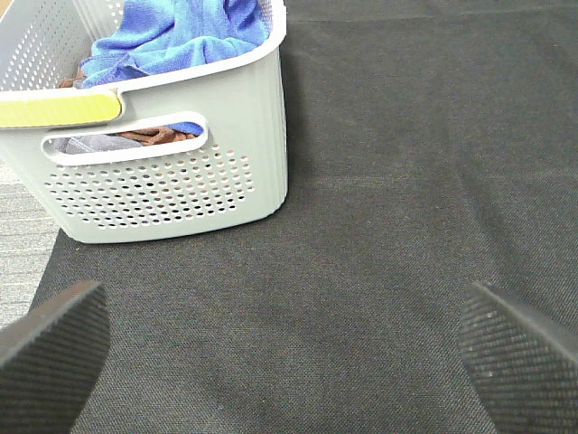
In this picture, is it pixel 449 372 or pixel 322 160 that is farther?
pixel 322 160

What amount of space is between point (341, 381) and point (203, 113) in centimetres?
22.9

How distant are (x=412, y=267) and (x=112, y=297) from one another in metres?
0.276

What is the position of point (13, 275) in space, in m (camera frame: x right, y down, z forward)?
(-0.817, 0.233, 1.346)

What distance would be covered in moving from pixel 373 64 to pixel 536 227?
1.010ft

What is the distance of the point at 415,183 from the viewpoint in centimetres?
46.9

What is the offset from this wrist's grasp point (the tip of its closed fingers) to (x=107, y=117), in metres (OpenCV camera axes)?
(-0.121, -0.085, 0.182)

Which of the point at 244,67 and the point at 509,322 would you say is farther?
the point at 244,67

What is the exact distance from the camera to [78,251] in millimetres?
450

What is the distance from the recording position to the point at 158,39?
551 millimetres

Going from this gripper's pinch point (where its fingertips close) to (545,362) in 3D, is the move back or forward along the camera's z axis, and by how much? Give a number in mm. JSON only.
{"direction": "back", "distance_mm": 32}

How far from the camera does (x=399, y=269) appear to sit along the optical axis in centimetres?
40.5

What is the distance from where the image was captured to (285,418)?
1.094 ft

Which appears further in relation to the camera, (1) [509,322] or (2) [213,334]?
(2) [213,334]

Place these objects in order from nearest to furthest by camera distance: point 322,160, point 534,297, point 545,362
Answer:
point 545,362, point 534,297, point 322,160

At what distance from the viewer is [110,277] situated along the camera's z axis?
1.402 feet

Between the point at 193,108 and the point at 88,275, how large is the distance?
217 mm

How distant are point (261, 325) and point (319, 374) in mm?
63

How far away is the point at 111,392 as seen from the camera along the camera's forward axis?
357 millimetres

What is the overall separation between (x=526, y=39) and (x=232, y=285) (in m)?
0.528

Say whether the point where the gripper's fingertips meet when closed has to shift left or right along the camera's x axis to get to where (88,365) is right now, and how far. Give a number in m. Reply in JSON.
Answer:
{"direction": "left", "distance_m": 0.048}

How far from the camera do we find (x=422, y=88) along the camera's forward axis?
1.877ft

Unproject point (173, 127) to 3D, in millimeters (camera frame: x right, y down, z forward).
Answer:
(-120, -74, 474)

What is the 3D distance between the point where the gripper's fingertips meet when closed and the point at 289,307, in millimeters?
277

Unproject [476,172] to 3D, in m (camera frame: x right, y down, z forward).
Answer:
(0.199, -0.026, 0.473)

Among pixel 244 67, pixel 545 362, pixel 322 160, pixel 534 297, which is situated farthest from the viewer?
pixel 322 160

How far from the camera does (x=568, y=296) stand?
375 millimetres
